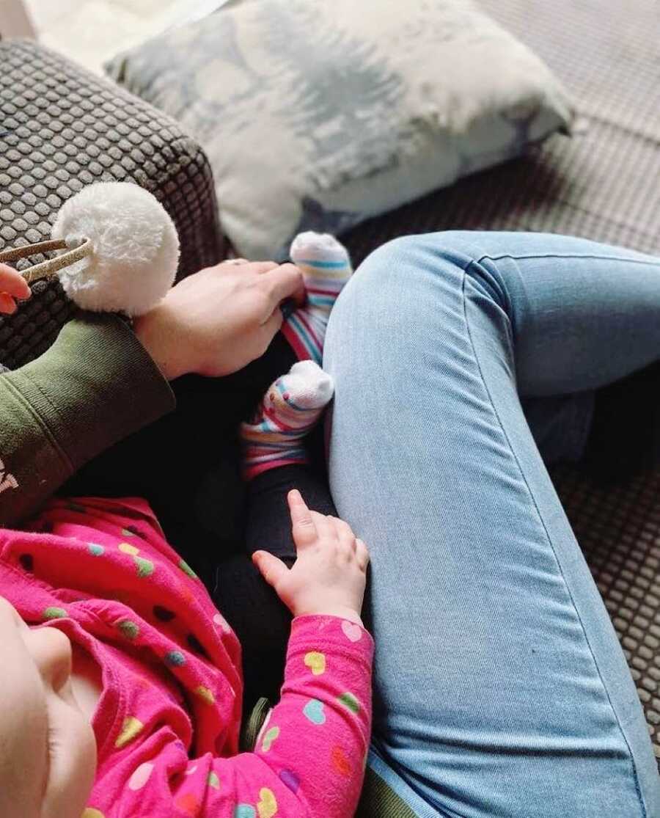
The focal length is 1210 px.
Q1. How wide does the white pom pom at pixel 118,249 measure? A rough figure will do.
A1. 10 cm

